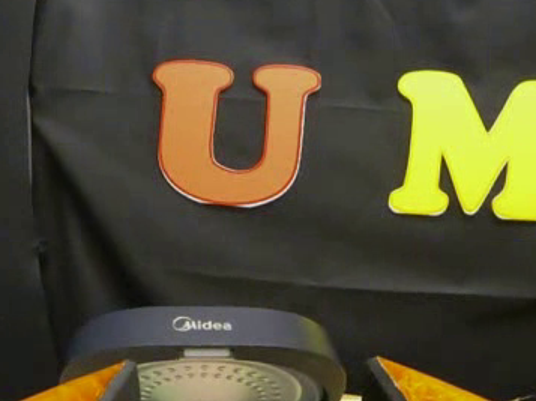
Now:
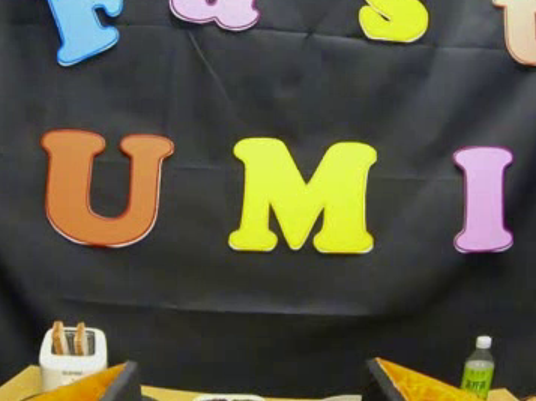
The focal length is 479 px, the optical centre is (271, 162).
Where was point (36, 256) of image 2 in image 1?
[147, 217]
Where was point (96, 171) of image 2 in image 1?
[223, 112]
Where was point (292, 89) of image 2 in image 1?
[469, 11]
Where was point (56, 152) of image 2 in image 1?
[171, 88]
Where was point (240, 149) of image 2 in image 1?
[406, 84]
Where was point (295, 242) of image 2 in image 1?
[469, 205]
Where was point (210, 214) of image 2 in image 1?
[367, 166]
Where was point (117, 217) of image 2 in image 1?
[249, 168]
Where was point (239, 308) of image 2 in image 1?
[394, 286]
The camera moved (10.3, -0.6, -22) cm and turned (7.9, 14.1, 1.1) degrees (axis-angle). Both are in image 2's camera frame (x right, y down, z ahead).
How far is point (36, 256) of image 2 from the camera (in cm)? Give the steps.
In image 1: (147, 217)
Lens distortion: too large to triangulate
Estimated depth ≈ 100.9 cm
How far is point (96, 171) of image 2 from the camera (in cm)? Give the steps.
In image 1: (223, 112)
Lens distortion: too large to triangulate
Estimated depth ≈ 104.9 cm
